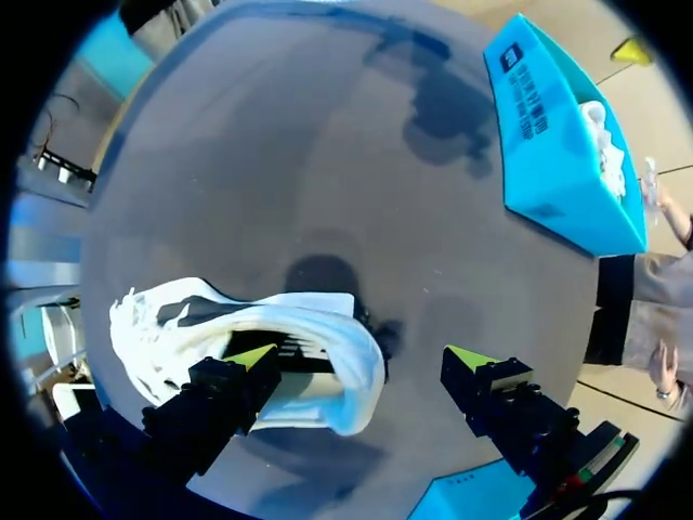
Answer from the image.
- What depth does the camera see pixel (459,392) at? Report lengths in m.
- About 0.081 metres.
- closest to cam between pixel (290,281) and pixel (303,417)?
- Pixel (303,417).
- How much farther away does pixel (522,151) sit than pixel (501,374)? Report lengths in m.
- About 0.137 metres.
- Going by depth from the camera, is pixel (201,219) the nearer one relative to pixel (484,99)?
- Yes.
